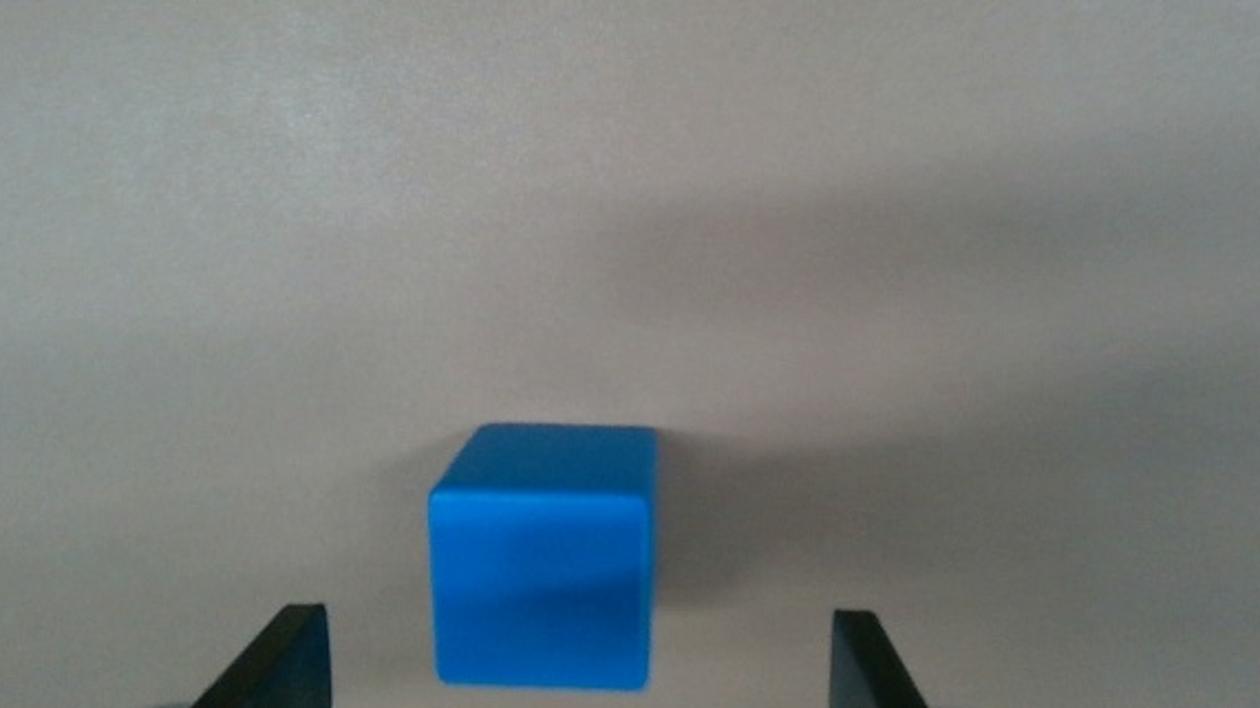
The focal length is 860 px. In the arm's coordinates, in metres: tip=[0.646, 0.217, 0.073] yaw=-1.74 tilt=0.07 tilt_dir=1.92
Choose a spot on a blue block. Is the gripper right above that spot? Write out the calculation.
Blue block: at (546, 552)
Going straight down, the gripper lands at: (602, 571)
Error right in the image ≈ -0.012 m
Error up in the image ≈ 0.004 m
Image right, in the arm's axes = (cos(yaw), sin(yaw)) = (cos(-1.74), sin(-1.74)) = (-0.168, -0.986)
Image up, in the arm's axes = (-sin(yaw), cos(yaw)) = (0.986, -0.168)
Move = error right · image right + error up · image up = -0.012 · (-0.168, -0.986) + 0.004 · (0.986, -0.168) = (0.006, 0.011) m
New position = tip + move = (0.646, 0.217) + (0.006, 0.011) = (0.652, 0.228) m
Distance to move = √(0.006² + 0.011²) = 0.013 m
Lined up (within 0.02 m)? 0.013 < 0.02, so yes
